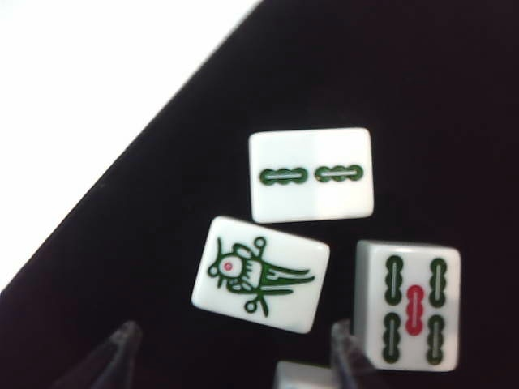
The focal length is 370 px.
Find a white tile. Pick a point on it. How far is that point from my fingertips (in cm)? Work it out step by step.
Where the fingertips would meet: at (230, 343), depth ≈ 9.5 cm
White tile: at (260, 275), depth ≈ 12.9 cm
Forward = object depth − fingertip depth = 12.9 − 9.5 = 3.4 cm
Right of the fingertips ≈ 0.7 cm
Down from the fingertips ≈ -1.0 cm
Total distance = √(forward² + right² + down²) = √(3.4² + 0.7² + (-1.0)²) = 3.6 cm
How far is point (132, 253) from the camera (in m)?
0.152
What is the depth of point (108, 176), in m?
0.153
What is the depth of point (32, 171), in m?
0.155
